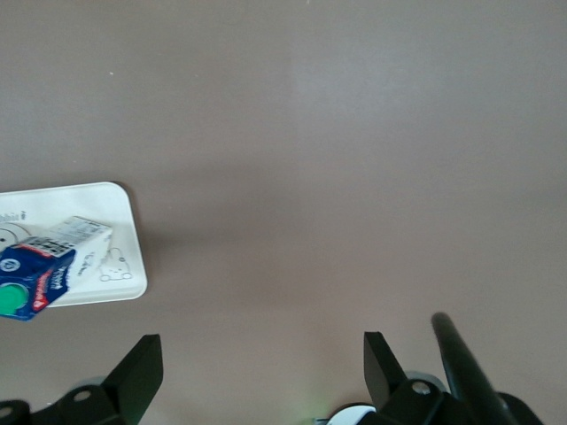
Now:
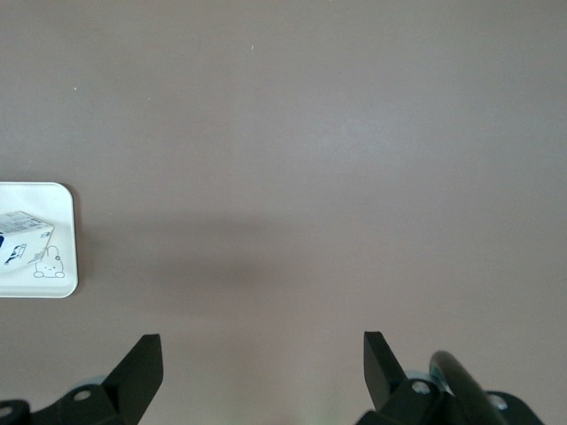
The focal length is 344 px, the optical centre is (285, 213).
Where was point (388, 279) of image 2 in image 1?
[468, 240]
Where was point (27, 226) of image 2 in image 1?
[90, 232]
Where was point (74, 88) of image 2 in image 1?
[110, 74]
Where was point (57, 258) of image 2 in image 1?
[121, 259]
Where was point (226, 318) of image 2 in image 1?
[304, 298]
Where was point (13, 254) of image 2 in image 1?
[84, 264]
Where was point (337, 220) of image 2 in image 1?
[414, 186]
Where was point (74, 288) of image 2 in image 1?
[145, 287]
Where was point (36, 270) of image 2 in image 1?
[102, 274]
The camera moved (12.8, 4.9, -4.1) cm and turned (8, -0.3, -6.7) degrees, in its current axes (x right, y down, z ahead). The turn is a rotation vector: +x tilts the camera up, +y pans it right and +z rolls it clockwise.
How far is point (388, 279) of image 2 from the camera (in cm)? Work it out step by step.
In image 1: (468, 240)
Lens distortion: small
Without the rotation = (468, 240) rotated by (-8, 0.3, 6.7) degrees = (468, 311)
Shift in x = 468 - 388 = 80 px
Pixels from centre = 468 - 285 = 183 px
Depth = (focal length * move right - pixels from centre * move ahead) / shift = (344 * 12.8 - 183 * (-4.1)) / 80 = (4403.2 - (-750.3)) / 80 = 5153.5 / 80 = 64.4 cm
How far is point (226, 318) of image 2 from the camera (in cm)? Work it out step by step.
In image 1: (304, 298)
Lens distortion: small
Without the rotation = (304, 298) rotated by (-8, 0.3, 6.7) degrees = (293, 353)
Shift in x = 293 - 226 = 67 px
Pixels from centre = 293 - 285 = 8 px
Depth = (focal length * move right - pixels from centre * move ahead) / shift = (344 * 12.8 - 8 * (-4.1)) / 67 = (4403.2 - (-32.8)) / 67 = 4436 / 67 = 66.2 cm
